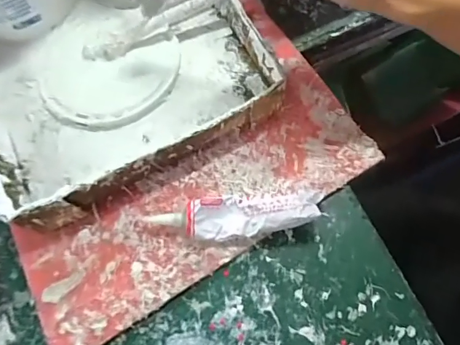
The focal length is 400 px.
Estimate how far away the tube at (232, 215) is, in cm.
30.1
